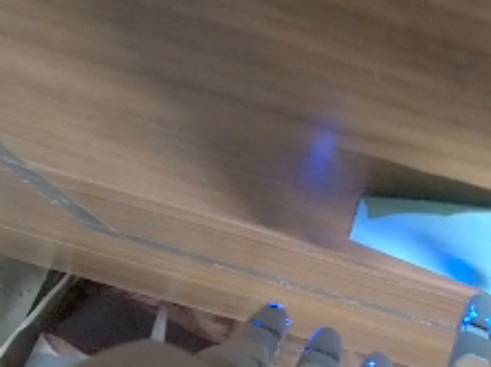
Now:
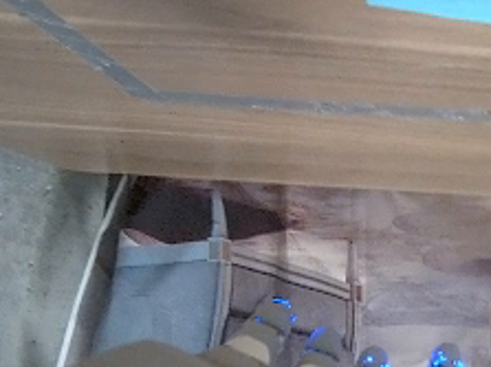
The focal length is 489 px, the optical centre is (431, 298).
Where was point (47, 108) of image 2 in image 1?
out of view
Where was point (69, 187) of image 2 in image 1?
[2, 272]
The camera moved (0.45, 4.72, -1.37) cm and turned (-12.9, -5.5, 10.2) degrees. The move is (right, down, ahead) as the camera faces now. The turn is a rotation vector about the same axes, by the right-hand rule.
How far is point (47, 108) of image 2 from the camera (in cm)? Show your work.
Match in image 1: out of view, so can't triangulate
Depth by eye ≈ 34.2 cm
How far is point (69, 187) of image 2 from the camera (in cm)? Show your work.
Match in image 1: (2, 272)
Lens distortion: small, but non-square pixels can throw off triangulation
Depth by eye ≈ 52.4 cm
